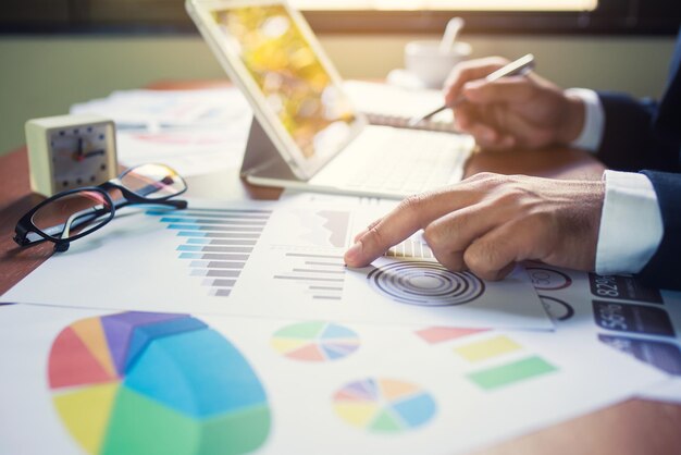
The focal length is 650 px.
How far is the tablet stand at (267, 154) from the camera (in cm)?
87.1
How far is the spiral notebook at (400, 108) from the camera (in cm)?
124.6
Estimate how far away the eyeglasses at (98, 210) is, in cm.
70.6
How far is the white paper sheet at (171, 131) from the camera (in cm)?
113.0
